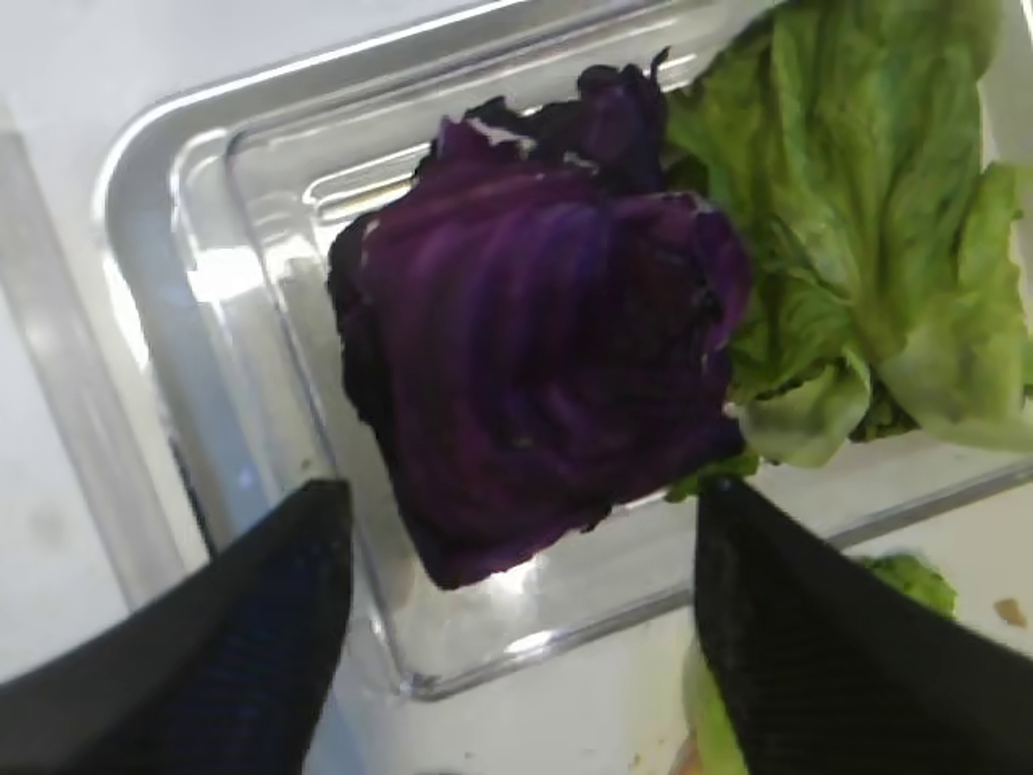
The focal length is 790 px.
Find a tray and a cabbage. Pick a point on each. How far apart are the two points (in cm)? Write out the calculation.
Tray: at (231, 186), depth ≈ 21.8 cm
Cabbage: at (539, 307), depth ≈ 18.3 cm
Gap in the image plane ≈ 9.1 cm
Depth gap = 21.8 - 18.3 = 3.5 cm
Distance = sqrt(gap in the image plane^2 + depth gap^2) = sqrt(9.1^2 + 3.5^2) = 9.7 cm
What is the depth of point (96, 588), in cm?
22.8
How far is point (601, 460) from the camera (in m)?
0.201
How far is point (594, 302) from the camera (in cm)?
18.6
